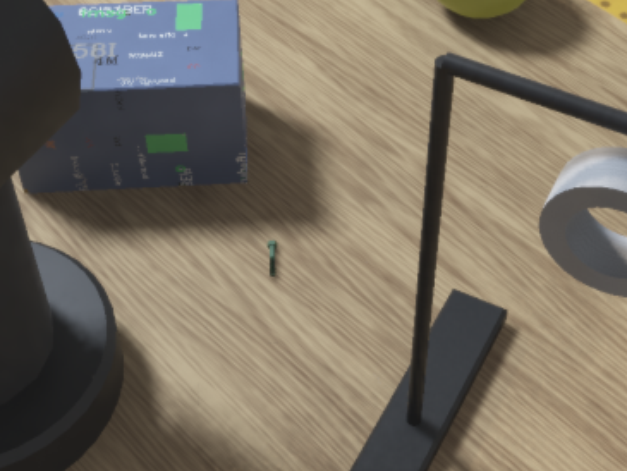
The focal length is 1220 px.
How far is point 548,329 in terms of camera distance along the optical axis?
61.3 cm

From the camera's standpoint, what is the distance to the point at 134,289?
63.3cm

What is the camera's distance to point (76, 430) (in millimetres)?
552

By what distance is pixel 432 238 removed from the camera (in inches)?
18.14

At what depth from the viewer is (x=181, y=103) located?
63.1cm

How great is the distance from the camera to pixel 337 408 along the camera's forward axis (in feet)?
1.920

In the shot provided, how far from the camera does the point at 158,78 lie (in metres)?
0.625

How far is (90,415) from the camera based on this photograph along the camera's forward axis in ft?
1.825
